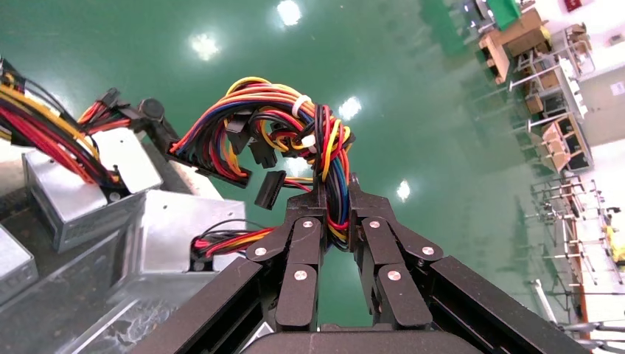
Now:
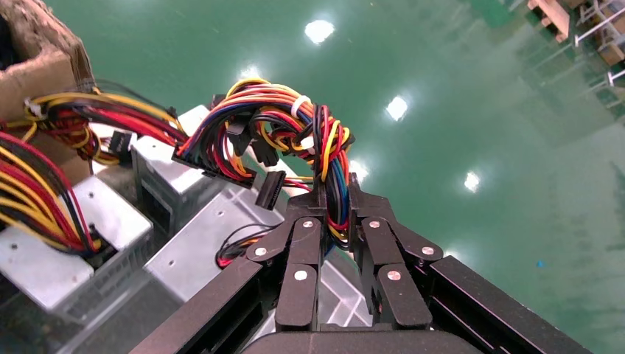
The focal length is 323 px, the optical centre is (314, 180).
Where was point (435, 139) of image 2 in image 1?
[376, 149]
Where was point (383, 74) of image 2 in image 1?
[340, 76]
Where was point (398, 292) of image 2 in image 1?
on the gripper
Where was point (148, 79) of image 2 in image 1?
[84, 26]
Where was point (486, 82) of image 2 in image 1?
[431, 105]
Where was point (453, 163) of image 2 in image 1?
[387, 175]
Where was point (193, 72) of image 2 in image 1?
[140, 30]
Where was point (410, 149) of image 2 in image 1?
[351, 155]
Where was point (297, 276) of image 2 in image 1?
on the gripper
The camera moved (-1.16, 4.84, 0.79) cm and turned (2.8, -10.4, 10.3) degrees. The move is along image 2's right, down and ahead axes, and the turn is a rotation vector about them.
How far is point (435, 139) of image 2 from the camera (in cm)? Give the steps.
Match in image 1: (376, 149)
Lens distortion: small
Without the rotation = (376, 149) rotated by (-2.8, 10.4, -10.3) degrees = (433, 147)
Disparity in y = 147 - 139 = 8 px, too small to triangulate
Depth ≈ 172.5 cm
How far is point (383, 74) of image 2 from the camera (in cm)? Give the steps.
Match in image 1: (340, 76)
Lens distortion: small
Without the rotation = (340, 76) rotated by (-2.8, 10.4, -10.3) degrees = (381, 82)
Disparity in y = 82 - 74 = 8 px, too small to triangulate
Depth ≈ 175.9 cm
